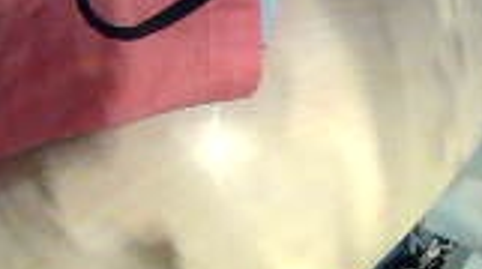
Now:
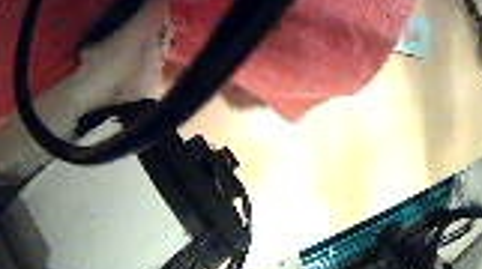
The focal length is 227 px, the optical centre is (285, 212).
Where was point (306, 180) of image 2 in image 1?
out of view
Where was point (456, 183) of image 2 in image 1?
[413, 228]
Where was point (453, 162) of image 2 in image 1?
[392, 238]
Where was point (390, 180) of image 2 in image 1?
out of view
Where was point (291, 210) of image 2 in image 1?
out of view
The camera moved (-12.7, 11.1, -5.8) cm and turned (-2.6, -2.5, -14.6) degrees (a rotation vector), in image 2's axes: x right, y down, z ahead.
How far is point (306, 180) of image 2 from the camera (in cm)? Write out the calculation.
In image 1: out of view, so can't triangulate
Depth ~ 19.0 cm
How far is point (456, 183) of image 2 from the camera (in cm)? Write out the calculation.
In image 1: (413, 228)
Lens distortion: too large to triangulate
Depth ~ 35.2 cm
